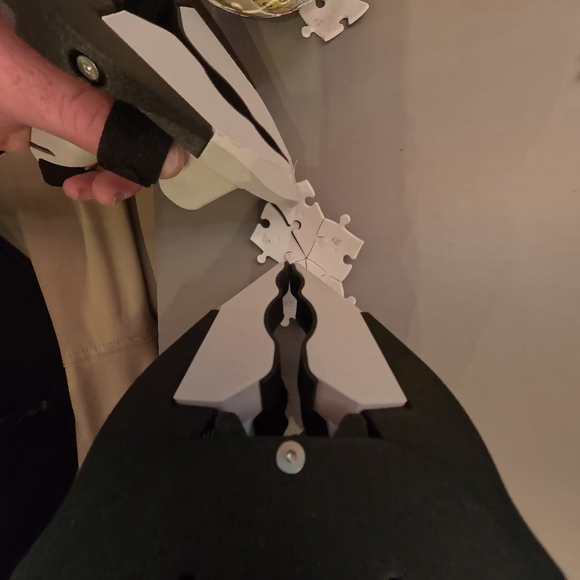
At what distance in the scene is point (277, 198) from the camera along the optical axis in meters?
0.13

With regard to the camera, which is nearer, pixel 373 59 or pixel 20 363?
pixel 373 59

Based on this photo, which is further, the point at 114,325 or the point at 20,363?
the point at 114,325

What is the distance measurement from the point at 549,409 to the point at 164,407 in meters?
0.18

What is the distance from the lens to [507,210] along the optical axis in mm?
131

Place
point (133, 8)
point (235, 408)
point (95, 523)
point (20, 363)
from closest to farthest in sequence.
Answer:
1. point (95, 523)
2. point (235, 408)
3. point (133, 8)
4. point (20, 363)

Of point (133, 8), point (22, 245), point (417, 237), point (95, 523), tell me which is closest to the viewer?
point (95, 523)

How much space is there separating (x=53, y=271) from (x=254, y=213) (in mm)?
164

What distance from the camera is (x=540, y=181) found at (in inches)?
5.03

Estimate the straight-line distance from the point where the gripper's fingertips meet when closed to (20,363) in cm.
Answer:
19.4

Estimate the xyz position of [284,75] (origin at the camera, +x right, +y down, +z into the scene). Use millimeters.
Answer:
(-3, -137, 155)

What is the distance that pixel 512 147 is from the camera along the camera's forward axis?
5.12 inches

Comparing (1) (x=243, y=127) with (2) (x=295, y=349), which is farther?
(2) (x=295, y=349)

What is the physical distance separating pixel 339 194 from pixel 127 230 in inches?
6.64

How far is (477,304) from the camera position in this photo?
5.33 inches

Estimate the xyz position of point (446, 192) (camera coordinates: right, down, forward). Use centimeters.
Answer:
(8.8, -5.5, 13.7)

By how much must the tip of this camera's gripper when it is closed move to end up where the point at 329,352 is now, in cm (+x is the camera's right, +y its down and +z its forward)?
(1.2, 3.5, -7.5)

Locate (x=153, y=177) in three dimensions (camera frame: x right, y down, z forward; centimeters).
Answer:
(-6.0, -4.9, 10.6)

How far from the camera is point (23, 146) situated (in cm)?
12.5

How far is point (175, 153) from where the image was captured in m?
0.10

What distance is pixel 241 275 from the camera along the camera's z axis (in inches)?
6.46

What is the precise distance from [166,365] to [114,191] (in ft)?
0.38

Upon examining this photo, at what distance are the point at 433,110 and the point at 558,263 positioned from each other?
10.7 centimetres

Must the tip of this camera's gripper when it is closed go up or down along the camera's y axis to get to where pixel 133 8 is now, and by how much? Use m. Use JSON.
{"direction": "up", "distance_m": 0.096}

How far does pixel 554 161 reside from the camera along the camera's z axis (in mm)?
126

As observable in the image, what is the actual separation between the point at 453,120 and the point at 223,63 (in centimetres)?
12.5

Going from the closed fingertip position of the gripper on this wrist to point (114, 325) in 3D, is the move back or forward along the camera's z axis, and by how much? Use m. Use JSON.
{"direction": "forward", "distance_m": 0.051}
